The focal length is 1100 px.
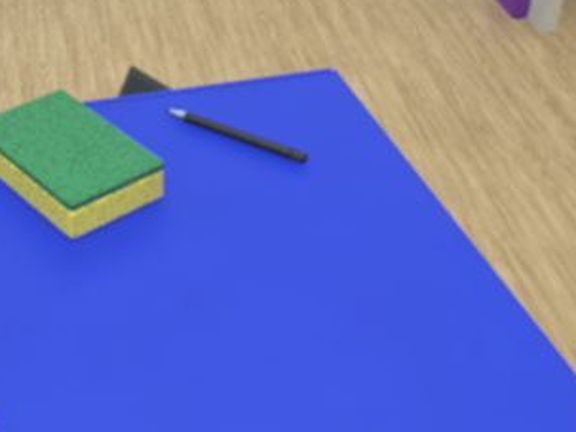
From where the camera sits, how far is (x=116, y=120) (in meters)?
0.769

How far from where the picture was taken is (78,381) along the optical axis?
1.869ft

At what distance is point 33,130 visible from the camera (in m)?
0.702

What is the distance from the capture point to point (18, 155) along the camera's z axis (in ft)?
2.228

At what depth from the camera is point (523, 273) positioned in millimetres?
2913

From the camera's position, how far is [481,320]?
25.11 inches

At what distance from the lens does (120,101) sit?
789 millimetres

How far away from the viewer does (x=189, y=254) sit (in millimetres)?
660
